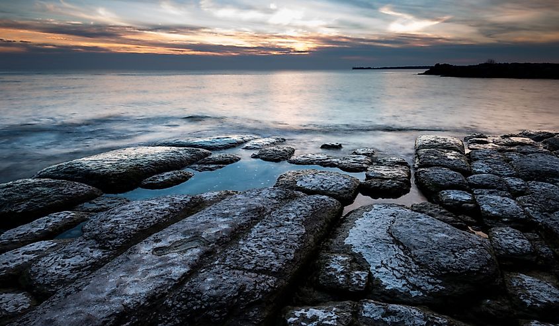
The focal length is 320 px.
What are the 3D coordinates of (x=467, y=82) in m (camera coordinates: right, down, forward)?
(31.24, -13.42, 53.53)

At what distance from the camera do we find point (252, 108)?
2161 cm

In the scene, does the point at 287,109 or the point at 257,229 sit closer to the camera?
the point at 257,229

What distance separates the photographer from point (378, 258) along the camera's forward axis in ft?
10.5

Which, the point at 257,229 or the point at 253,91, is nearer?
the point at 257,229

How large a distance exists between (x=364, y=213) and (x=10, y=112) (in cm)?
2068

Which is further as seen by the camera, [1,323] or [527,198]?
[527,198]

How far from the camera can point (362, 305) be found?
8.44 feet

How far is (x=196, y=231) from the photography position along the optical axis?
11.5ft

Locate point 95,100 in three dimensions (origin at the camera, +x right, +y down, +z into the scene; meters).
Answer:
(-14.44, -4.88, 25.28)

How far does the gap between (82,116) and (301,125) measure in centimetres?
1143

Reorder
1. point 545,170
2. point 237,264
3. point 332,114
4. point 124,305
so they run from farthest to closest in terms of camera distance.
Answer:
point 332,114, point 545,170, point 237,264, point 124,305

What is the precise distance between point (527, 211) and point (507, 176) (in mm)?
1652

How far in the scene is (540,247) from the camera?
3605 millimetres

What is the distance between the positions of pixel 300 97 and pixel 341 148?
71.3ft

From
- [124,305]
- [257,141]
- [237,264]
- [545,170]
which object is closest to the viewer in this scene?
[124,305]

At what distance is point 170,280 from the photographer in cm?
272

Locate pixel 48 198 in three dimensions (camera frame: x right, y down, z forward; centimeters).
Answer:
(-357, 54, 498)

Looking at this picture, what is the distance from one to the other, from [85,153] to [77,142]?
189 centimetres

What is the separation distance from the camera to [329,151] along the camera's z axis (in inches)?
362

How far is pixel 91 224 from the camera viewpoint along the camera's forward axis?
3.89 m

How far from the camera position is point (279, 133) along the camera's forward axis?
12.6 metres

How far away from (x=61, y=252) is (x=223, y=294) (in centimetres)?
193
